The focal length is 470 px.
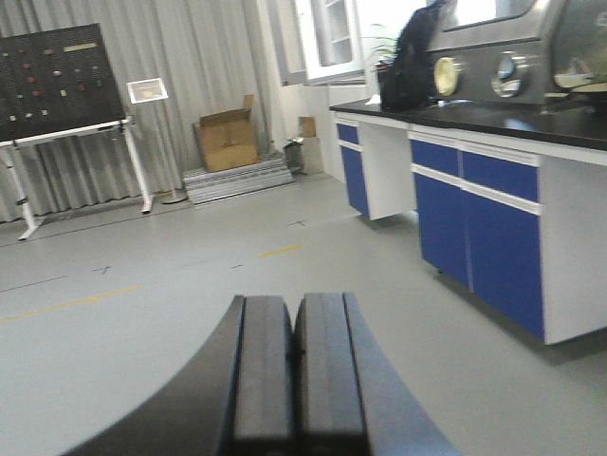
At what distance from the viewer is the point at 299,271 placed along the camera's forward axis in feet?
8.171

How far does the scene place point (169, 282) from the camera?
2.632 m

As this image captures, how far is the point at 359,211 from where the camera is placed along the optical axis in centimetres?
299.2

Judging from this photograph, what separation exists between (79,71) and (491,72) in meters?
3.400

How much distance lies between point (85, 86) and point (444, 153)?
325.8 cm

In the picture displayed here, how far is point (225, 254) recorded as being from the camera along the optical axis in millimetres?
2912

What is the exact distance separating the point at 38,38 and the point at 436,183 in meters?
3.467

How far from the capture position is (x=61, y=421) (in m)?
1.625

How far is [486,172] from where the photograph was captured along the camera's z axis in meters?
1.546

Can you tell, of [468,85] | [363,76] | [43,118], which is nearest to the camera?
[468,85]

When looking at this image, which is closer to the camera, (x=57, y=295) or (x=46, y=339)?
(x=46, y=339)

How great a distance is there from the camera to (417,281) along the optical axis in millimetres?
2166

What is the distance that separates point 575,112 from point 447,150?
0.461 meters

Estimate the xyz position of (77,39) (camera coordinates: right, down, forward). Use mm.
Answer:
(-1754, -1370, 3841)

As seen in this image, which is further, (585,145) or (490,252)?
(490,252)

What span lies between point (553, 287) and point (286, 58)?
2.918 metres

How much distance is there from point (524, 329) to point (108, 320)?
184.3 centimetres

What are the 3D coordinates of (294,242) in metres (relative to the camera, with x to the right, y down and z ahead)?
(0.013, 0.221, 2.923)

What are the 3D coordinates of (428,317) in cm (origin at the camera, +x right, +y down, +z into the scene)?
(54.2, 44.0, 187.1)

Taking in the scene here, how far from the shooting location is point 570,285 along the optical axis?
1415 mm

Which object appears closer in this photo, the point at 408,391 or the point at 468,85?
the point at 408,391

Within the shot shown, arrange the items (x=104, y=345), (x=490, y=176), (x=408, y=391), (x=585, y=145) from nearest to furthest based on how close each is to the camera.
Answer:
(x=408, y=391), (x=585, y=145), (x=490, y=176), (x=104, y=345)

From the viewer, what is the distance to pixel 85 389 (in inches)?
70.22
